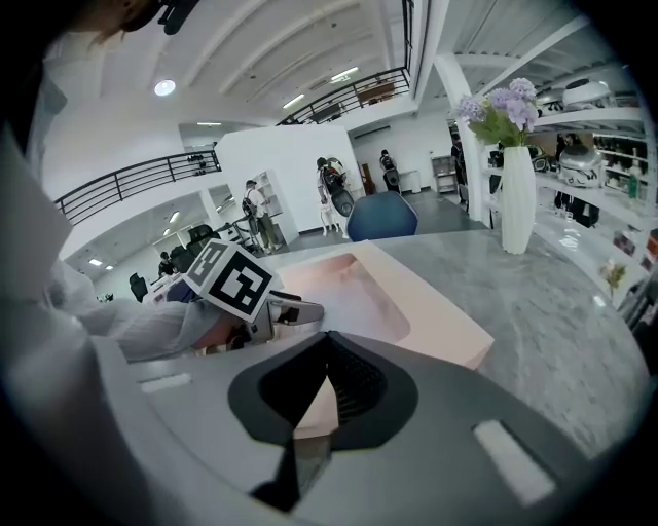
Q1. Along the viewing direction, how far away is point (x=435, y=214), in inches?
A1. approximately 98.7 in

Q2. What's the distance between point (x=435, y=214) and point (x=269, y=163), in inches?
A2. approximately 150.1 in

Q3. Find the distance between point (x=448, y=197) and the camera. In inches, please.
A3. approximately 124.9 in

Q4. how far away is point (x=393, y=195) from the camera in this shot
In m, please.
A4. approximately 0.910 m

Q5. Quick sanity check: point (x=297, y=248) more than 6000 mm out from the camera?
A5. no

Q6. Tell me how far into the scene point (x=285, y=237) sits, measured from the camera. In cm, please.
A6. approximately 381.8 cm

